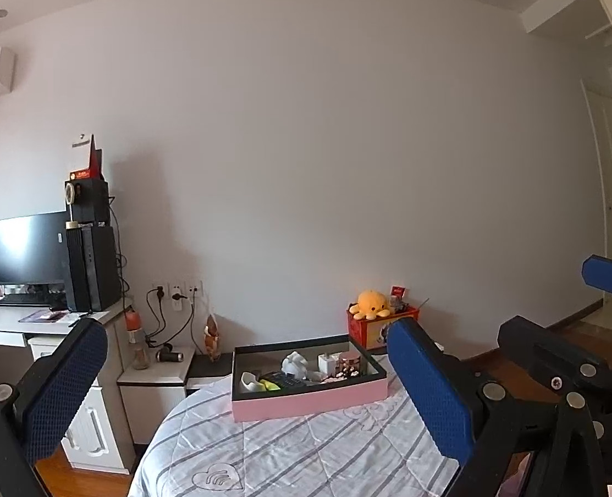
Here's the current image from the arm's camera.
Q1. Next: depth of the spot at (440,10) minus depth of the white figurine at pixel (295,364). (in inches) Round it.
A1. About 47 inches.

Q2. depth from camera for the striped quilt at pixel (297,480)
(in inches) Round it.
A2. About 15 inches.

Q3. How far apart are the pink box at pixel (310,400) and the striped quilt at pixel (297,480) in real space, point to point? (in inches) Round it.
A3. About 7 inches.

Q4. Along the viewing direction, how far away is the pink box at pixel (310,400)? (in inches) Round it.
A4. About 22 inches.

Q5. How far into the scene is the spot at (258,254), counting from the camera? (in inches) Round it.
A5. About 66 inches.

